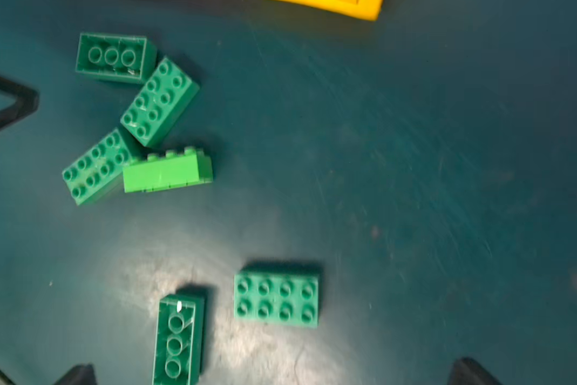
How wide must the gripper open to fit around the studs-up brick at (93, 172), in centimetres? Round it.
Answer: I'd put it at 3 cm.
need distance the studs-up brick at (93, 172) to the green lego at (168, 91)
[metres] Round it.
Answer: Around 0.09 m.
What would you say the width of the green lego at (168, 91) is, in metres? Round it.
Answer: Best guess: 0.04 m.
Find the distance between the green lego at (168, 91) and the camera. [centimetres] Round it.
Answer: 30 cm from the camera.
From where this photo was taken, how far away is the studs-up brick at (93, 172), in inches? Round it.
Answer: 12 in from the camera.
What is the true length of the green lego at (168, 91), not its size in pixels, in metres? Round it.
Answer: I'd put the green lego at (168, 91) at 0.06 m.
